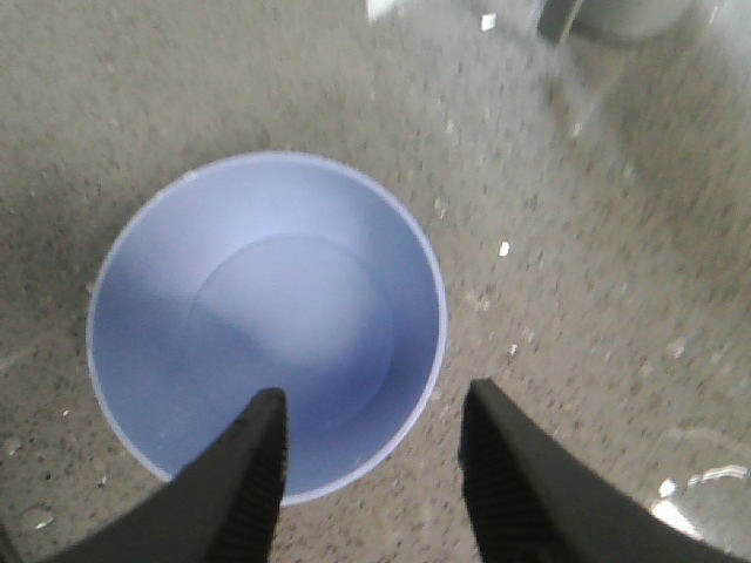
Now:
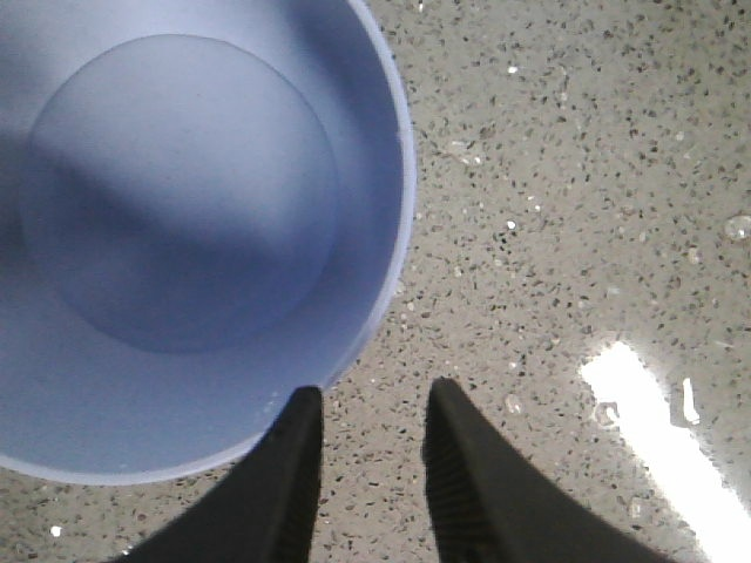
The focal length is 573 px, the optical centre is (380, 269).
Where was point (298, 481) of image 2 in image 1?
on the gripper
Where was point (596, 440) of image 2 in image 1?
hidden
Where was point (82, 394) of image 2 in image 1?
hidden
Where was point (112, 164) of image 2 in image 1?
[245, 314]
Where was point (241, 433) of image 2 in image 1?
[342, 472]
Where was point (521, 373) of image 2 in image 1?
hidden
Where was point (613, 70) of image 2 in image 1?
[571, 247]
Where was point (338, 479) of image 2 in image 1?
[396, 545]
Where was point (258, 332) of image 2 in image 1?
[340, 425]
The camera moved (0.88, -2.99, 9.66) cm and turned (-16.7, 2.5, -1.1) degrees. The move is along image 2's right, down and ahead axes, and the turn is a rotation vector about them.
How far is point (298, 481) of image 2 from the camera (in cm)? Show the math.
Match in image 1: it moves with the camera, so can't triangulate
Estimated depth ≈ 8.3 cm
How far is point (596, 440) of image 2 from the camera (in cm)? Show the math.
Match in image 1: hidden, so can't triangulate
Estimated depth ≈ 21.6 cm
